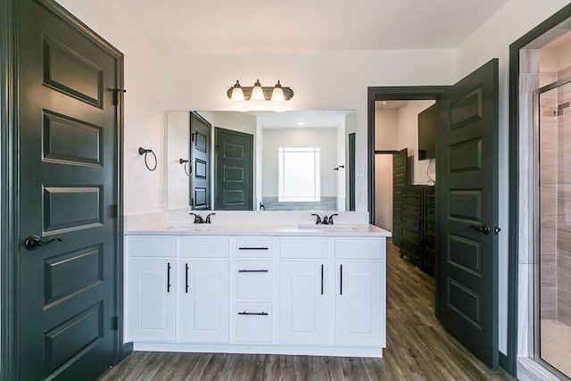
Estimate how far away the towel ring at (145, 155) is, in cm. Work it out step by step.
Endpoints: (141, 146), (154, 170)
Real size ≈ 22.7 cm
Size in pixels = √((154 - 141)² + (170 - 146)²) = 27 px
Focal length ≈ 280 px
Distance from the camera = focal length × real size / size in pixels = 280 × 22.7 / 27 = 235.4 cm
